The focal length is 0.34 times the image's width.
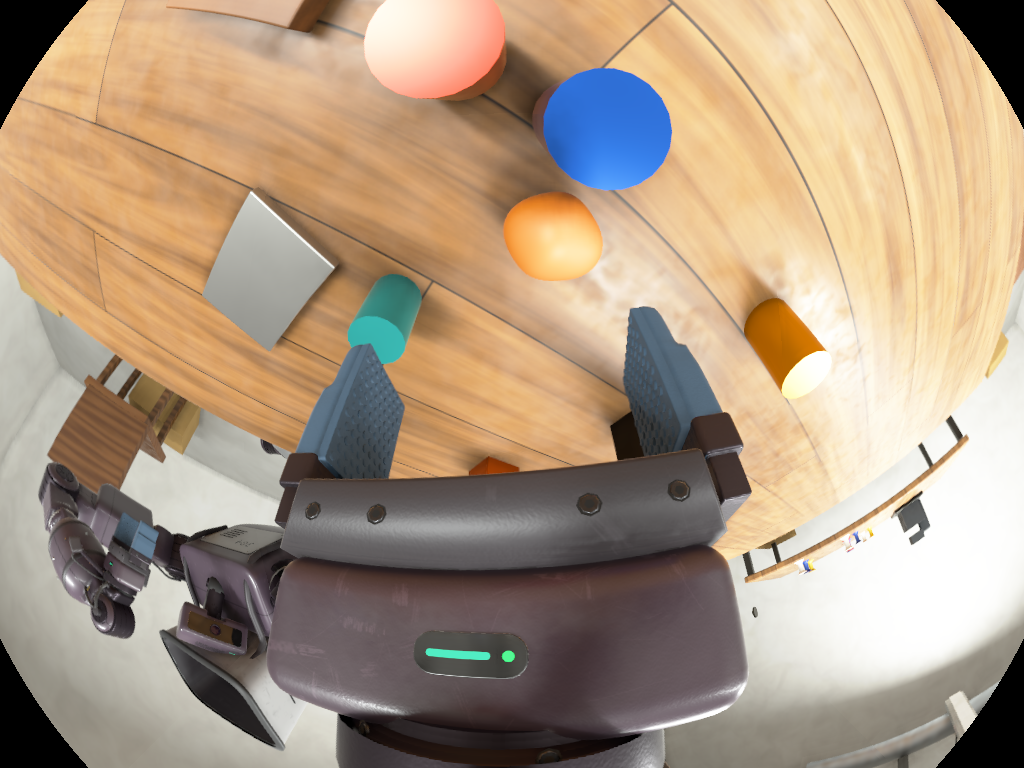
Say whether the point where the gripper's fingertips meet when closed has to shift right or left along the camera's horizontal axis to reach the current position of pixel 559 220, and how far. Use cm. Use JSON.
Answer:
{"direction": "right", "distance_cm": 3.0}

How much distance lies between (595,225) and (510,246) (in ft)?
0.175

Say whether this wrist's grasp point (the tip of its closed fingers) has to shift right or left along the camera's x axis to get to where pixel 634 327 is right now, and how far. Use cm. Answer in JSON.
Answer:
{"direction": "right", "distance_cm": 4.5}

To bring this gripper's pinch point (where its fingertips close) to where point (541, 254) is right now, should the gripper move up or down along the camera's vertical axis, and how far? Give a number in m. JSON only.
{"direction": "up", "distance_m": 0.066}

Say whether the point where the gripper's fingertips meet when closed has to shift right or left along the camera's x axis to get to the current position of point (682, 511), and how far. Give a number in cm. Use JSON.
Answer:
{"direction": "right", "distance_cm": 3.5}

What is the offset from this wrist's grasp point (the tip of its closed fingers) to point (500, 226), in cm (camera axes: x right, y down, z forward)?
(-0.5, -10.5, 10.0)

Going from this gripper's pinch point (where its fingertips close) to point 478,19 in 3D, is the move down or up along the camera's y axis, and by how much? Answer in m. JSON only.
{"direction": "up", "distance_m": 0.139}

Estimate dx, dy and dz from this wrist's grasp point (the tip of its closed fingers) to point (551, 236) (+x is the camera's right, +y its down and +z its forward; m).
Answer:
(0.026, -0.074, 0.048)

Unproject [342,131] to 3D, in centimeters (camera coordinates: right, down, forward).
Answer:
(-11.5, -17.2, 17.0)

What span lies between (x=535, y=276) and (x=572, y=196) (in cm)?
5.6

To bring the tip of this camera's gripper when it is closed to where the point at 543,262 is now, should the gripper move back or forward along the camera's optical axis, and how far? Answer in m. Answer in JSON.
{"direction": "forward", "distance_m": 0.061}

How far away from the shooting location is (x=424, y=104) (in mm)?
164

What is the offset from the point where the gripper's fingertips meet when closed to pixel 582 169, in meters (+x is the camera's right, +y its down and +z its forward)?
(0.036, -0.089, 0.002)

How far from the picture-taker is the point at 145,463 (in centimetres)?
179.2

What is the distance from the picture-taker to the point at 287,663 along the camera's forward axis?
0.134ft

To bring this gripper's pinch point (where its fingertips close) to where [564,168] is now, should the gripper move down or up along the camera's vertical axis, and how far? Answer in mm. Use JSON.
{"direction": "up", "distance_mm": 89}

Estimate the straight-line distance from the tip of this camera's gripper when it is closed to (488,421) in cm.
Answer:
26.7

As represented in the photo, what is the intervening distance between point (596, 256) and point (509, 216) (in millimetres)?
58

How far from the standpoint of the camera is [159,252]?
204 millimetres

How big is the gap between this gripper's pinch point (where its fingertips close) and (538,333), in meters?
0.177
